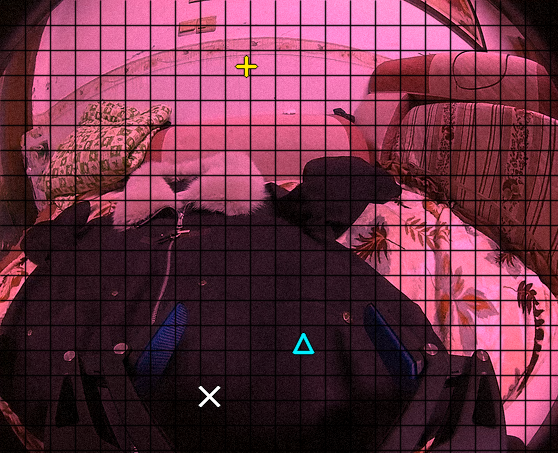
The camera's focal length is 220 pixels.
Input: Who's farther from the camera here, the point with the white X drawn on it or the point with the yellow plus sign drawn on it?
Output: point with the yellow plus sign drawn on it
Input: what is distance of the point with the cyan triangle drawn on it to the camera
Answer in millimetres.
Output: 128
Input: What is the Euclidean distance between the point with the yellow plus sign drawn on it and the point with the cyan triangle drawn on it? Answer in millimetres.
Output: 975
